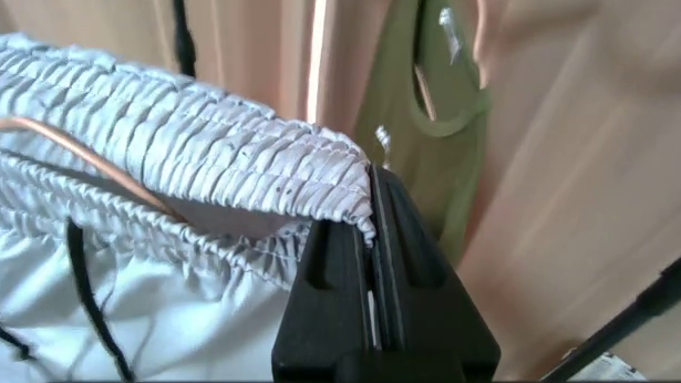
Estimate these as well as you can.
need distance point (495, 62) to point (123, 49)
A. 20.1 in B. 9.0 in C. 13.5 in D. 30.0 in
D
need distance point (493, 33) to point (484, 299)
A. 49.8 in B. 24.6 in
B
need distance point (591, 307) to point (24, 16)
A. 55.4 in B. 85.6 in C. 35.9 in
A
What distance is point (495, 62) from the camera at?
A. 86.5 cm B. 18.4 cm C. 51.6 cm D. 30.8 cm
C
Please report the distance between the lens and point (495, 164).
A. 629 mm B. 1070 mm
A
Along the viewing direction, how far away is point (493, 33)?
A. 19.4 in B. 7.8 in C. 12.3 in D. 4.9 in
A
